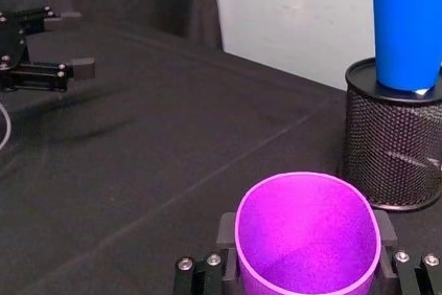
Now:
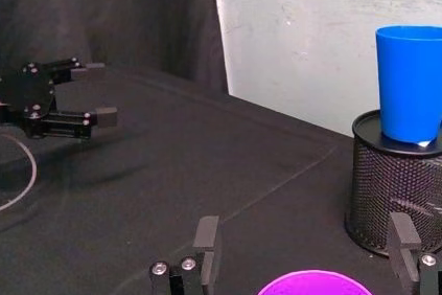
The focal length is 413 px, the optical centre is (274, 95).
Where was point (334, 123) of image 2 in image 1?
[327, 78]
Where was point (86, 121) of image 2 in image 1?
[60, 73]
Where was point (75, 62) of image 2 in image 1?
[48, 11]
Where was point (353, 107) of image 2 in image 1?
[346, 62]
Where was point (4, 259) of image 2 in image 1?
out of view
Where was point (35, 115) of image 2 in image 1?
[4, 66]
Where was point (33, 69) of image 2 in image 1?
[2, 18]
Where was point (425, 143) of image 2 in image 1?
[423, 91]
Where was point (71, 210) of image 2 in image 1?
[51, 167]
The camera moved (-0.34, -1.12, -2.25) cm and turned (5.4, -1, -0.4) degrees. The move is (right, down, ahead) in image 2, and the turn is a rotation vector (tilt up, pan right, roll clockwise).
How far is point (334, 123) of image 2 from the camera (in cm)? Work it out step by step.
Match in image 1: (327, 78)
Lens distortion: small
With the camera's turn undone = (327, 78) rotated by (-5.4, 1, 0.4) degrees = (334, 117)
Disparity in y = 117 - 123 = -6 px, too small to triangulate
Estimated depth ≈ 93.1 cm
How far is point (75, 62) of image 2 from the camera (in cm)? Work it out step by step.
Match in image 1: (48, 11)
Lens distortion: small
With the camera's turn undone = (48, 11) rotated by (-5.4, 1, 0.4) degrees = (61, 50)
Disparity in x = 61 - 75 = -14 px
Pixels from centre = 61 - 274 = -213 px
Depth = (focal length · move right - pixels from centre · move ahead) / disparity = (413 · (-0.34) - (-213) · (-2.25)) / (-14) = (-140.42 - 479.25) / (-14) = -619.67 / (-14) = 44.3 cm
